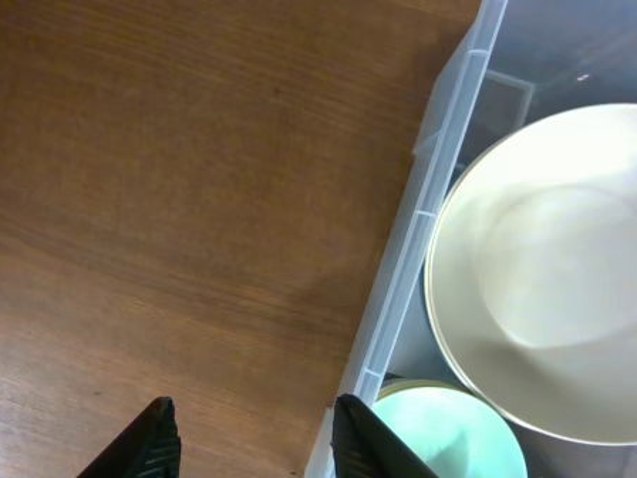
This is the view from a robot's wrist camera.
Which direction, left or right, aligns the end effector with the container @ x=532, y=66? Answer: Right.
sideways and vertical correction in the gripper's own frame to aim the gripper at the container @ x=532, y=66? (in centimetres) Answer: 19.8 centimetres to the right, 5.1 centimetres up.
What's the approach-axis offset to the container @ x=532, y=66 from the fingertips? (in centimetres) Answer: 29.1 centimetres.
